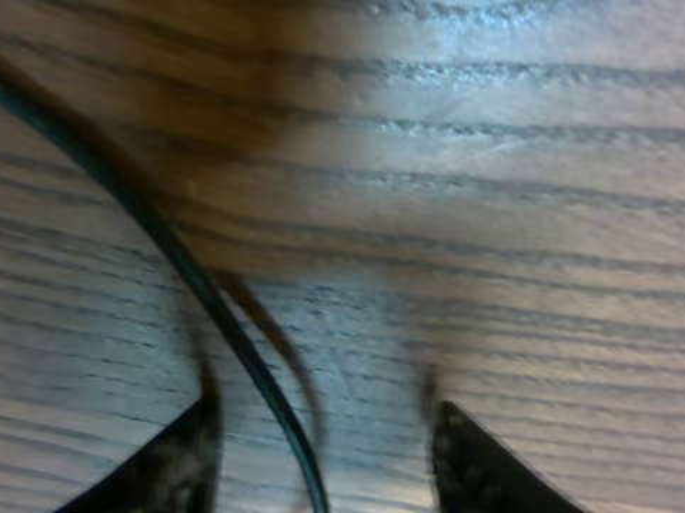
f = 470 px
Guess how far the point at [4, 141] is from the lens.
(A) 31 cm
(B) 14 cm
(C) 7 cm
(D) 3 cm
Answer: (C) 7 cm
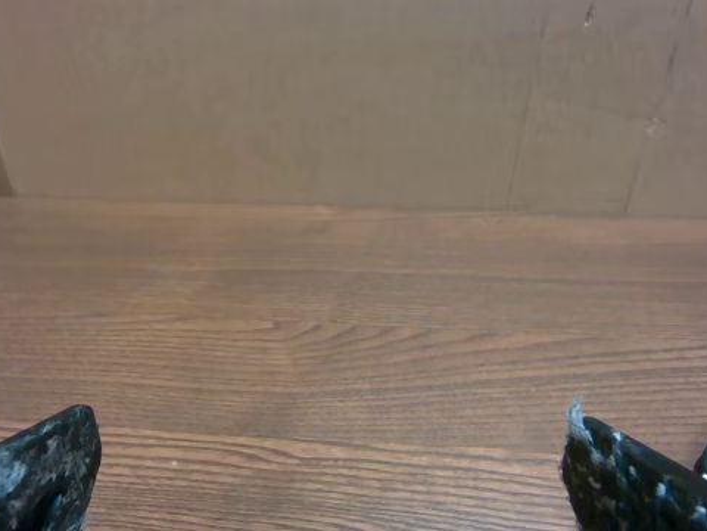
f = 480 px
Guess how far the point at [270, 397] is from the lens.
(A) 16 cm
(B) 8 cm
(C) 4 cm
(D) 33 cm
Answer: (D) 33 cm
